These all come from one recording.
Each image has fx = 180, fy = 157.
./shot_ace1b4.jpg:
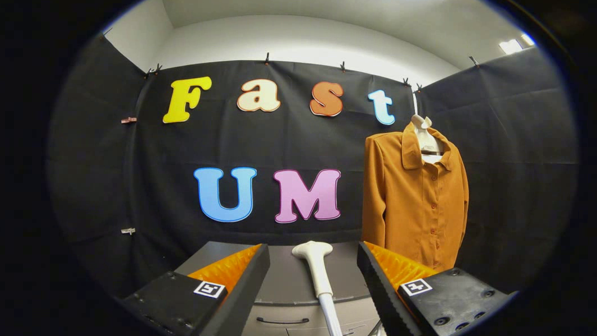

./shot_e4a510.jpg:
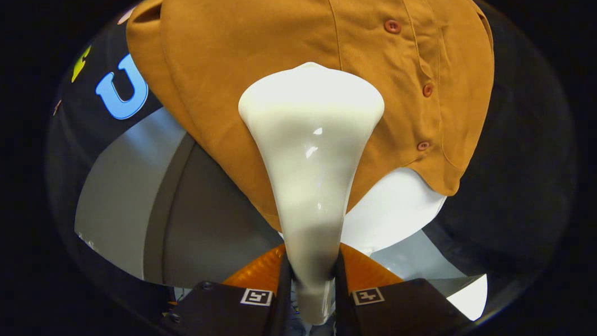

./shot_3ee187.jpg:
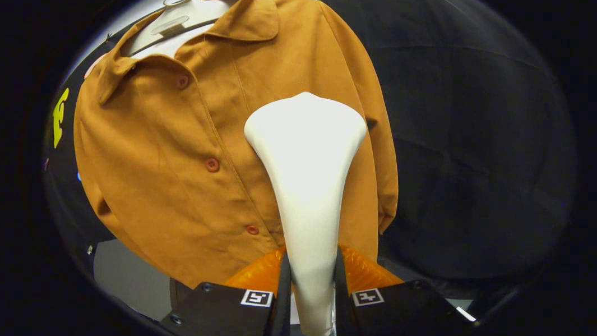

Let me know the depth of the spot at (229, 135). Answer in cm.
17.0 centimetres.
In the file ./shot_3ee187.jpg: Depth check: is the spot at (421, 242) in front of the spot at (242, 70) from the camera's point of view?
nope
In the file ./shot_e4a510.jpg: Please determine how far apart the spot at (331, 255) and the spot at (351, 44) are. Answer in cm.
About 17.9 centimetres apart.
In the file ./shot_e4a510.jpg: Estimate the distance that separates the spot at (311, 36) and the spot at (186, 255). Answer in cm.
Best guess: 22.7 centimetres.
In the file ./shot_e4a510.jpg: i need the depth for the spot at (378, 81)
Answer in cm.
Roughly 11.9 centimetres from the viewpoint.
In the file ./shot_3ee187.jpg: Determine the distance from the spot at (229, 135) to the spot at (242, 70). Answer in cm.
About 7.6 centimetres, straight-line.
